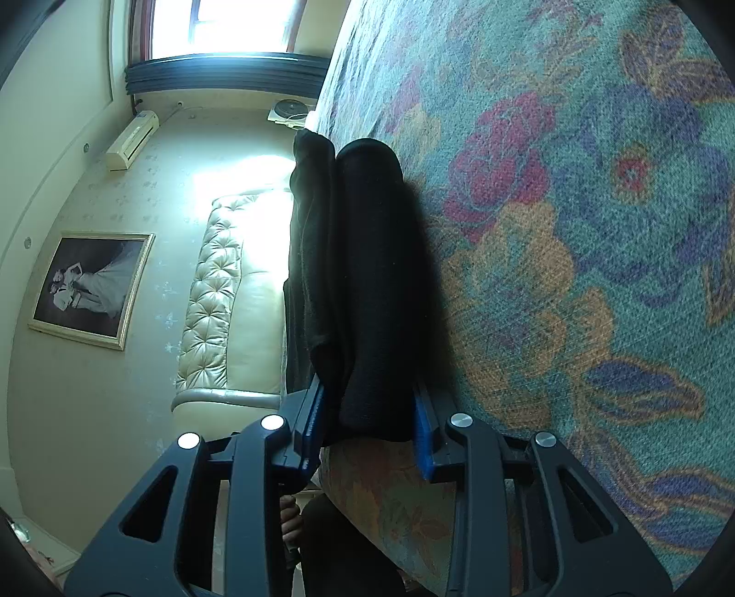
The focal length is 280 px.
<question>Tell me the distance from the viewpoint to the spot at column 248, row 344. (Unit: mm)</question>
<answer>1244</answer>
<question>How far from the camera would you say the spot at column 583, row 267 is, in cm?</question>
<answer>6.1</answer>
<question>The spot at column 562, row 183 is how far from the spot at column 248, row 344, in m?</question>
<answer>1.360</answer>
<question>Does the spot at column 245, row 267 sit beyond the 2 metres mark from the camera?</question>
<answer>no</answer>
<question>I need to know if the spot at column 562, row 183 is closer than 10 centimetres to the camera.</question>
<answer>yes</answer>
